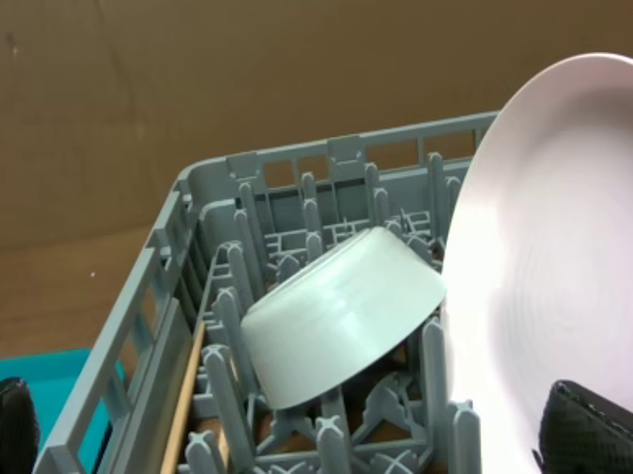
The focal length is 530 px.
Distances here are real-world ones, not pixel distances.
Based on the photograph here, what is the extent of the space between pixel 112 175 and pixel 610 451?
591 millimetres

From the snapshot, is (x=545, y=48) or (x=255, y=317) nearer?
(x=255, y=317)

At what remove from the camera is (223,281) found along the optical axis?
45.4 centimetres

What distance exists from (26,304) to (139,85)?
0.25 meters

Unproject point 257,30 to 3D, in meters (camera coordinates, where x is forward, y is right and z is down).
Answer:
(0.531, -0.060, -0.212)

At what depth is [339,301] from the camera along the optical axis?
0.796 feet

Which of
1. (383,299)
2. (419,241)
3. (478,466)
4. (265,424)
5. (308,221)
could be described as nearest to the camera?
(478,466)

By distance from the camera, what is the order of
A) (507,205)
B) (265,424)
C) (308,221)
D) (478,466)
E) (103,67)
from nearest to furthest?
(478,466)
(507,205)
(265,424)
(308,221)
(103,67)

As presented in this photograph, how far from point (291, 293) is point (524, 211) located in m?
0.12

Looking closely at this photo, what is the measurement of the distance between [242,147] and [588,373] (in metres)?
0.45

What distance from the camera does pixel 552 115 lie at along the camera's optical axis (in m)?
0.24

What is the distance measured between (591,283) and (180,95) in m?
0.46

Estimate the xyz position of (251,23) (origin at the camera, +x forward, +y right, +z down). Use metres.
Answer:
(0.527, -0.067, -0.217)

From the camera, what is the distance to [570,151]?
0.774 feet

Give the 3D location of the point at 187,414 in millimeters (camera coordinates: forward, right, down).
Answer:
(325, -79, 108)

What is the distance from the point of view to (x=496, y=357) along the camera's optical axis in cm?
26.4

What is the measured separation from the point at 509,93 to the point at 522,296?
15.23 inches

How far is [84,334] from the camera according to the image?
1.469 ft

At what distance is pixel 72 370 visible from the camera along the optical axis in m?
0.39

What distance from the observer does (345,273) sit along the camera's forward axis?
248 millimetres

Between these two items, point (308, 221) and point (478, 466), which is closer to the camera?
point (478, 466)

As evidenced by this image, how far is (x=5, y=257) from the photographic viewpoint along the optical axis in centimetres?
60.7

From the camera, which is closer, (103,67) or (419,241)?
(419,241)
